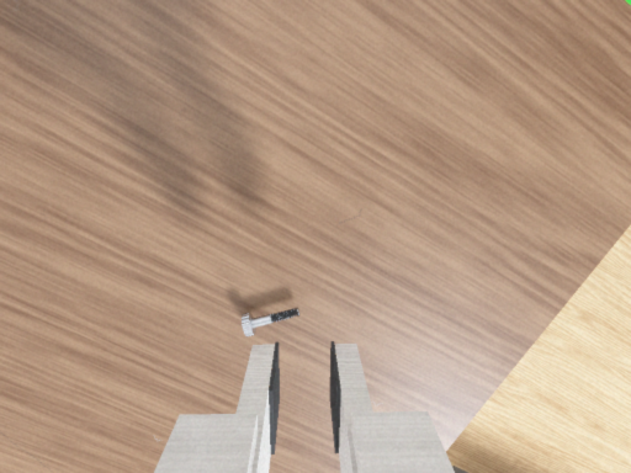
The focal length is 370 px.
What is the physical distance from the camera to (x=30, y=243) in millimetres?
144

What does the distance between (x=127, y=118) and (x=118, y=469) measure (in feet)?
0.523

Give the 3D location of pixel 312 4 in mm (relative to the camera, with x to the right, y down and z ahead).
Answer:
(-1, -80, 129)

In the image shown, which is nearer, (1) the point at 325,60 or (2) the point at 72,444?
(1) the point at 325,60

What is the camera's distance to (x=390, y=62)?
0.136 m

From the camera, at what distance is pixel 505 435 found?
3.303 ft

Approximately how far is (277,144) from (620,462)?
1.444 metres

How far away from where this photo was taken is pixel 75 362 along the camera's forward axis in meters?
0.159

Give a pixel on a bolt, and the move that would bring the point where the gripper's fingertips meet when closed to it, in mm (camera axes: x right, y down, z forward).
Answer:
(265,319), offset (-17, -10, 30)

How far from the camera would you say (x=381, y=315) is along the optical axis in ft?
0.537

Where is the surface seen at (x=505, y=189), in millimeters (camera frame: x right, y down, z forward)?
(78, -19, 152)

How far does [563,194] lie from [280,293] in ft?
0.409

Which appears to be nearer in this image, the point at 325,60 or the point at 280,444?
the point at 325,60

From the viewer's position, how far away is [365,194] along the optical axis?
0.149 m

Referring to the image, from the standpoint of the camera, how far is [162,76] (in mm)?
132

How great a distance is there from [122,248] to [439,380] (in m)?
0.150

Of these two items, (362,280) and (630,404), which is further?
(630,404)

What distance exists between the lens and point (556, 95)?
0.144 metres
